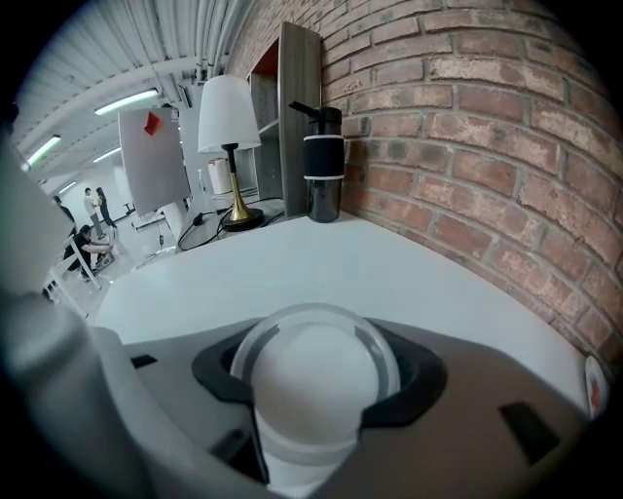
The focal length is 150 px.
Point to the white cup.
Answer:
(315, 375)

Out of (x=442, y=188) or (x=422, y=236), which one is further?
(x=422, y=236)

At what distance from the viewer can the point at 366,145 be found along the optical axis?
0.29 metres

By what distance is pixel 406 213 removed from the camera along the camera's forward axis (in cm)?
27.6

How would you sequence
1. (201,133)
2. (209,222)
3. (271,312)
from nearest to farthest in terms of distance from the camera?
(271,312)
(201,133)
(209,222)

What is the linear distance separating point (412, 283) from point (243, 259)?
26.0cm

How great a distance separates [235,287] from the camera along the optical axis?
17.7 centimetres

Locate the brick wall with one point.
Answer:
(467, 126)

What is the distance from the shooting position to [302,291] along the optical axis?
0.17 meters

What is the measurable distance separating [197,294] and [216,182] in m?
0.93

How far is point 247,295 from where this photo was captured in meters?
0.17

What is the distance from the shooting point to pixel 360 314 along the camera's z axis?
0.15m

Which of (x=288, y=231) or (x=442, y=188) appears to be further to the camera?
(x=288, y=231)

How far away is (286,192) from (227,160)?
743 millimetres

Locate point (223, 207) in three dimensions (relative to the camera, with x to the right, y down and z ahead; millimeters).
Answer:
(-392, -176, 565)

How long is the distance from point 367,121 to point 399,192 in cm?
18.1

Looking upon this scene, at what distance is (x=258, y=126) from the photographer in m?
0.47

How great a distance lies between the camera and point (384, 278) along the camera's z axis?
0.19m

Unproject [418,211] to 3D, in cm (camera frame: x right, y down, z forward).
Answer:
(20.7, -7.3, 25.3)
